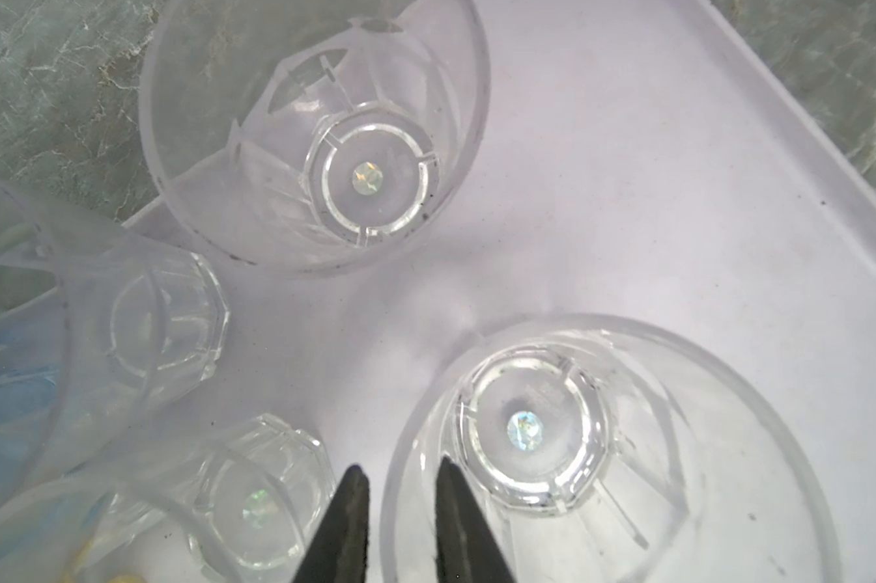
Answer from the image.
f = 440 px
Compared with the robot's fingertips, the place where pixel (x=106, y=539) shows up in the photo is lower.
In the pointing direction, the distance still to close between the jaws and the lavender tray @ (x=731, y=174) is 0.10 meters.
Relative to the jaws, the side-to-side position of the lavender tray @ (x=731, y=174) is 0.13 meters right.
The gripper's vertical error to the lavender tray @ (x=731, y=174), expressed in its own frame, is 0.03 meters up.
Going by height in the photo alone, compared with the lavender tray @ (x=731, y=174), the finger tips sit lower.
